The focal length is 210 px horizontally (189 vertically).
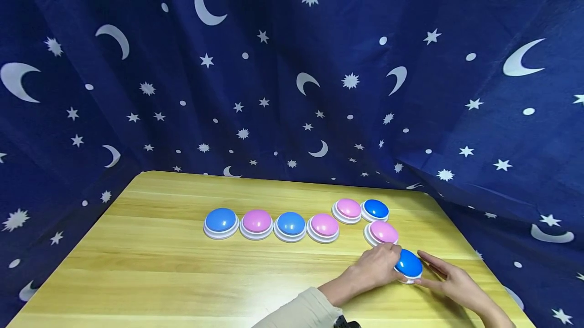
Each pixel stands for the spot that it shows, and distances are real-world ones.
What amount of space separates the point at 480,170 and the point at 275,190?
0.526 m

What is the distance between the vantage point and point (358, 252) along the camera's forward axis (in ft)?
1.772

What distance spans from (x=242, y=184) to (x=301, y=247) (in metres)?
0.277

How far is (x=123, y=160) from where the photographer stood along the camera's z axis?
57.4 cm

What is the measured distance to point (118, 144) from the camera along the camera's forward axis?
54.8 cm

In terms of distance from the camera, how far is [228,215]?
1.770 ft

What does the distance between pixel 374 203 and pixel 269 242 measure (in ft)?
1.115

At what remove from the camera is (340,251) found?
0.535m

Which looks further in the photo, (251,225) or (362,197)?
(362,197)

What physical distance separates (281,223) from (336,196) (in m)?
0.235

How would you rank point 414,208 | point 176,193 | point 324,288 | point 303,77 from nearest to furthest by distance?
point 324,288, point 303,77, point 176,193, point 414,208

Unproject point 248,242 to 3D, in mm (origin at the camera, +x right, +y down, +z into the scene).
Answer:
(-97, 216, 522)

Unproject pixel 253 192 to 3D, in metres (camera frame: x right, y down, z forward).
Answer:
(-0.103, 0.096, 0.645)

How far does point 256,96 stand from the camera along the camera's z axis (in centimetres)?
53.2

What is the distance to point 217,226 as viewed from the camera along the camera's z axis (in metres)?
0.516

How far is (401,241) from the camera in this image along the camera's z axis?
582 mm

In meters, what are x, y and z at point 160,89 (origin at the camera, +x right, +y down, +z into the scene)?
(-0.296, -0.194, 0.489)

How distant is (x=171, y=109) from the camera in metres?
0.529

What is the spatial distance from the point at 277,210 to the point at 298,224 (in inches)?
3.08

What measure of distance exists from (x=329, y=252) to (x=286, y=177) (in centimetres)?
30.0

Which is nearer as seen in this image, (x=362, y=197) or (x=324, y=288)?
(x=324, y=288)

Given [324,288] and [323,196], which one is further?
[323,196]

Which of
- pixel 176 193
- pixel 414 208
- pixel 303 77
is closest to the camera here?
pixel 303 77
